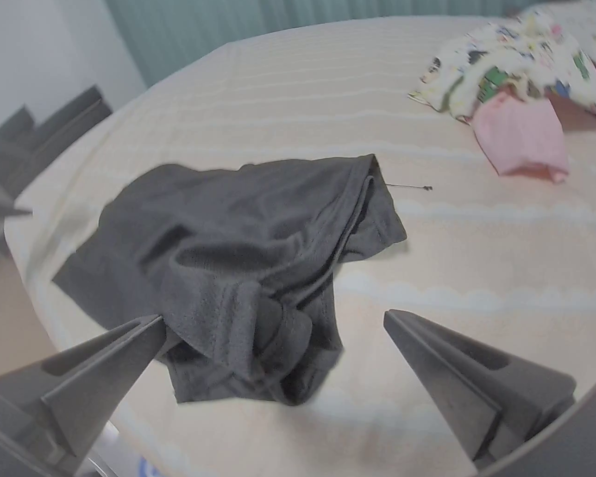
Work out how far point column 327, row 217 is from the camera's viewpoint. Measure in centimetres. 18.6 cm
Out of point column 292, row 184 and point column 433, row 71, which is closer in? point column 292, row 184
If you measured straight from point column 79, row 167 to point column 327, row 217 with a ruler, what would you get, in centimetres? 64.8 cm
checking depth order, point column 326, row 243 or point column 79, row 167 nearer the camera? point column 326, row 243
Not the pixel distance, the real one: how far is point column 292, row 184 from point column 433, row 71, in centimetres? 27.0 cm
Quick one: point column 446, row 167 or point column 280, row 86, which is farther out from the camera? point column 280, row 86
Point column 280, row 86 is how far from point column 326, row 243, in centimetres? 39.1 cm
